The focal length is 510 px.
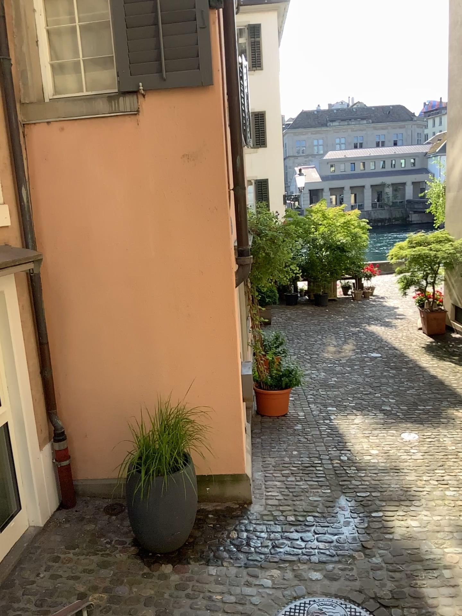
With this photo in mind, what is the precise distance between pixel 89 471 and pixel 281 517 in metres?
1.78

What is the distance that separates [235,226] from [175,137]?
86cm

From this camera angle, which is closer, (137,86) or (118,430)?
(137,86)

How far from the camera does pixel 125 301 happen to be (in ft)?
14.3

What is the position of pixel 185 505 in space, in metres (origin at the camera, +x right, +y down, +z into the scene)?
(-0.35, 1.50, 3.84)

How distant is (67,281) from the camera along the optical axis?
4367 millimetres

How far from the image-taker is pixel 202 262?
422cm

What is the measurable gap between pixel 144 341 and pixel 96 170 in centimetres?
148

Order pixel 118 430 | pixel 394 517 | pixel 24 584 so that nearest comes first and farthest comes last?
pixel 24 584
pixel 394 517
pixel 118 430

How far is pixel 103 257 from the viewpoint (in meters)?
4.30

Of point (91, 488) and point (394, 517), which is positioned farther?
point (91, 488)

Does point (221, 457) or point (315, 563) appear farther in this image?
point (221, 457)

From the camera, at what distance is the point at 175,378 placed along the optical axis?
4.45 metres

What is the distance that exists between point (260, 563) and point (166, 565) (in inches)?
27.2

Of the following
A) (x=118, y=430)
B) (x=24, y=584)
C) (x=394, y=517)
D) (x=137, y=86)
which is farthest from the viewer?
(x=118, y=430)

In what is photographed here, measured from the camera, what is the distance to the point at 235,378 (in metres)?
4.42

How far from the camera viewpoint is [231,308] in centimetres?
425

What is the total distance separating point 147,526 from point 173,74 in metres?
3.41

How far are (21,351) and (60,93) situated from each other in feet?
7.16

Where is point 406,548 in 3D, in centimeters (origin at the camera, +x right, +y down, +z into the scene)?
(132, 183, 385)

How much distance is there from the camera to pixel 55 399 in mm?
4574

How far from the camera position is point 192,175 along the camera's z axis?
4082mm

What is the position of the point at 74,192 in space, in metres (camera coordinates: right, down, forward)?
(-1.30, -0.94, 4.23)
